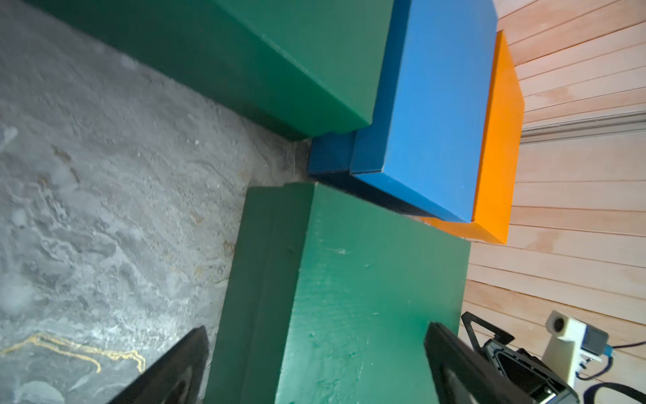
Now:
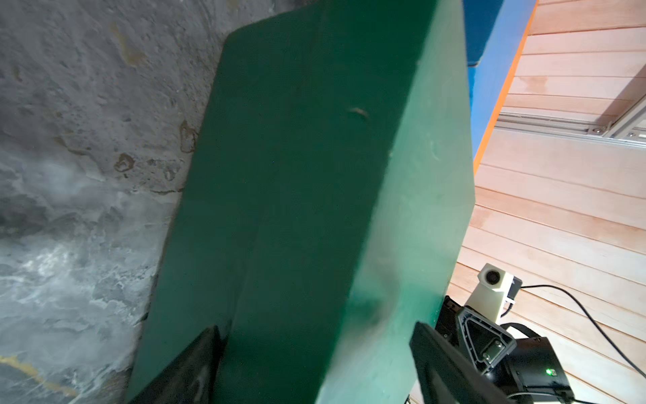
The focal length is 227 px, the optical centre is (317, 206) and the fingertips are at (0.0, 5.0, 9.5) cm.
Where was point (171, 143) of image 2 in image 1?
[219, 254]
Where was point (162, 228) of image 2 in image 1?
[219, 302]
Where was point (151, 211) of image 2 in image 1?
[212, 293]
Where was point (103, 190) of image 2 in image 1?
[189, 287]
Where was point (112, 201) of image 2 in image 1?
[193, 292]
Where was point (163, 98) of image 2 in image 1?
[214, 233]
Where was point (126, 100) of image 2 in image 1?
[197, 241]
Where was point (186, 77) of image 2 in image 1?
[224, 219]
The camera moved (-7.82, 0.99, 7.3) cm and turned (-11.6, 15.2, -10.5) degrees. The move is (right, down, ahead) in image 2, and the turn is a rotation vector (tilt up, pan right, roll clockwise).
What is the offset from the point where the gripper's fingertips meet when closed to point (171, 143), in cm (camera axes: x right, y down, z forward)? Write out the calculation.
In image 1: (219, 254)
Lens distortion: small, but non-square pixels can throw off triangulation
Depth ≈ 12.4 cm
Right of the camera ≈ -8.0 cm
Down from the camera ≈ -3.2 cm
From the fingertips = (right, down, depth) - fingertips = (-8.0, -3.2, 12.4) - (0.0, 5.0, 9.5) = (-8.0, -8.2, 2.9) cm
Between the fingers? no
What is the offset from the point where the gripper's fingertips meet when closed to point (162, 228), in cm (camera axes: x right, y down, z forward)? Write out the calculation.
In image 1: (219, 302)
Lens distortion: small
Without the rotation = (219, 302) rotated by (11.6, -15.2, 10.5) degrees = (131, 236)
Disparity in x = 131 - 162 = -31 px
Pixels from centre = 131 - 317 = -186 px
Depth = (focal length · move right - pixels from centre · move ahead) / disparity = (227 · (-7.82) - (-186) · 7.3) / (-31) = (-1775.14 - (-1357.8)) / (-31) = -417.34 / (-31) = 13.5 cm
Right of the camera = (x - centre x) · depth / focal length = (162 - 317) · 13.5 / 227 = -9.2 cm
Down from the camera = (y - centre y) · depth / focal length = (228 - 206) · 13.5 / 227 = 1.3 cm
From the fingertips = (right, down, depth) - fingertips = (-9.2, 1.3, 13.5) - (0.0, 5.0, 9.5) = (-9.2, -3.7, 4.0) cm
Between the fingers? no
